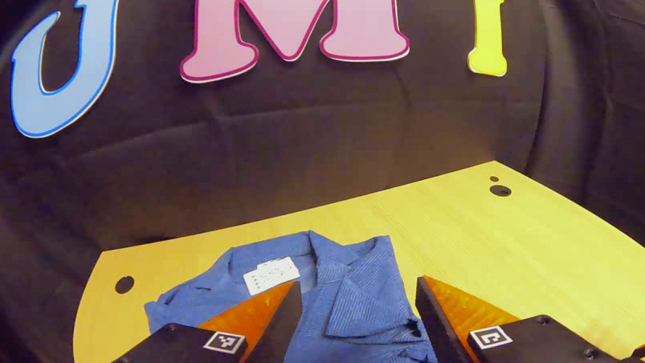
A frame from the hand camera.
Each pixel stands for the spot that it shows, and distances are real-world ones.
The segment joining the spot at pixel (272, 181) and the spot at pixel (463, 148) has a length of 430 mm.
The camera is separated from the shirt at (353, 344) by 223 mm.
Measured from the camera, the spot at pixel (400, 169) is 517 mm away.
